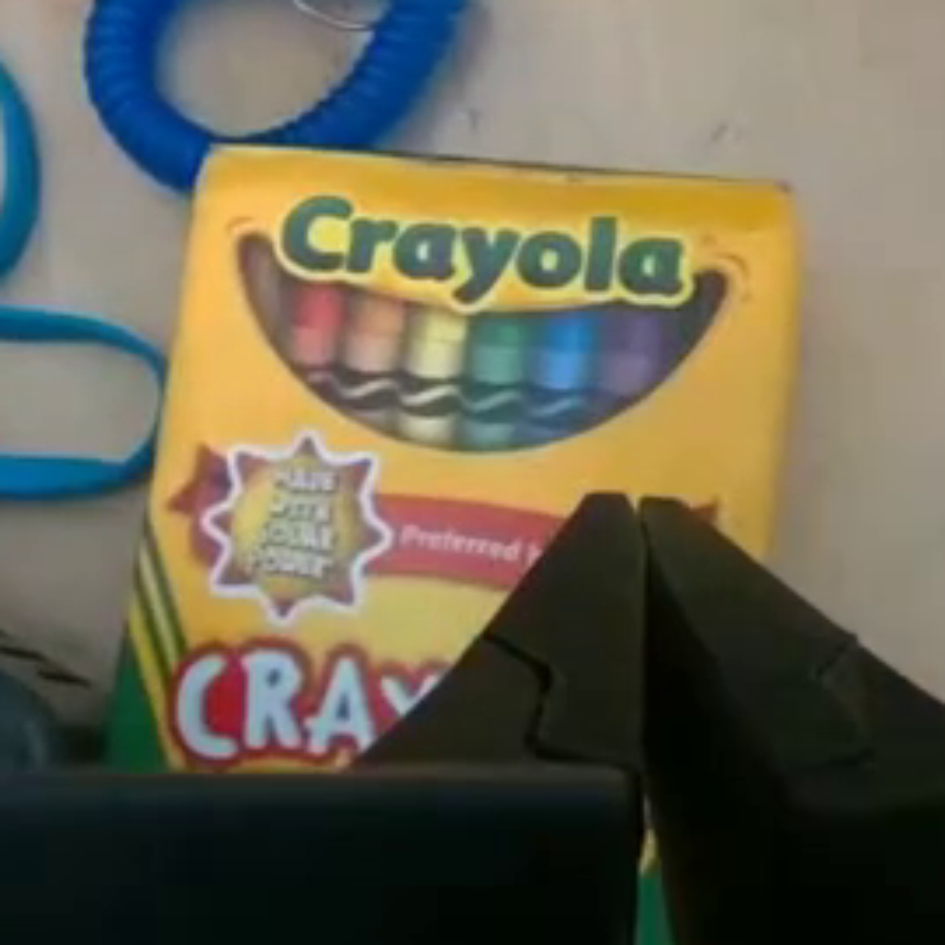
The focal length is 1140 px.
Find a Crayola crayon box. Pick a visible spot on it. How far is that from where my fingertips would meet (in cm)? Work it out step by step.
Where the fingertips would meet: pixel (650, 540), depth: about 10.9 cm
Crayola crayon box: pixel (453, 449), depth: about 12.8 cm
Forward = object depth - fingertip depth = 12.8 - 10.9 = 1.9 cm
Right of the fingertips: about -2.0 cm
Down from the fingertips: about -0.7 cm
Total distance = sqrt(forward^2 + right^2 + down^2) = sqrt(1.9^2 + (-2.0)^2 + (-0.7)^2) = 2.8 cm
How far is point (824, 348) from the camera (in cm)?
15.2
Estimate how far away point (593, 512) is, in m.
0.100
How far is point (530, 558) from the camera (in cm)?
12.5
